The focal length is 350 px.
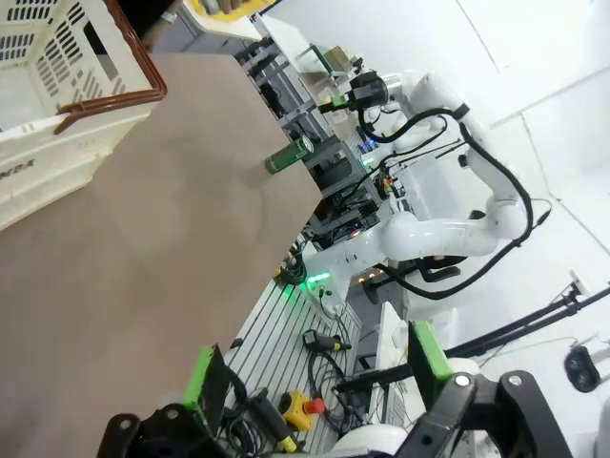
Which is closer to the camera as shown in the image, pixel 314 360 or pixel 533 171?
pixel 314 360

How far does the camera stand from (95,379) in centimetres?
35.5

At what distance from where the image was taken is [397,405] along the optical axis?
45.77 inches

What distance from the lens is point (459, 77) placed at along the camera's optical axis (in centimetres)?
360.5

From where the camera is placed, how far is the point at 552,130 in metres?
3.60

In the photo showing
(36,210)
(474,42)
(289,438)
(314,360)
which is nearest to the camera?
(36,210)

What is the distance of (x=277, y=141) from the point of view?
54.10 inches

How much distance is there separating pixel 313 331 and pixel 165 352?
2.155ft

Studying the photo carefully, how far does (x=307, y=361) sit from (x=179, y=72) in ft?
3.08

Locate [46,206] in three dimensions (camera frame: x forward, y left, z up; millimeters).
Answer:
(383, 346, 41)

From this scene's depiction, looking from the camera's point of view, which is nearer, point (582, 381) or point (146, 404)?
point (146, 404)

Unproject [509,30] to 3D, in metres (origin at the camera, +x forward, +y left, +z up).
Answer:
(3.116, -2.557, 2.509)

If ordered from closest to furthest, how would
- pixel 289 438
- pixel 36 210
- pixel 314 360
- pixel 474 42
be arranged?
1. pixel 36 210
2. pixel 289 438
3. pixel 314 360
4. pixel 474 42

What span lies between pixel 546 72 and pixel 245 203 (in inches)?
177.33

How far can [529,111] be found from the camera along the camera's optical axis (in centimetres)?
356.0

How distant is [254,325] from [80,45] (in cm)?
77.7

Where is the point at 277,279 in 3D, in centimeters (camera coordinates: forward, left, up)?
(109.2, 6.8, -13.6)

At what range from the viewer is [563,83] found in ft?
10.58

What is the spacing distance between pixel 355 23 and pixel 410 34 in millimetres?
659

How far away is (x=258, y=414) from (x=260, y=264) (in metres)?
0.36

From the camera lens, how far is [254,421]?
733mm

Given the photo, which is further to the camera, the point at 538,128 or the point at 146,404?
the point at 538,128

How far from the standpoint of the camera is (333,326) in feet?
4.08
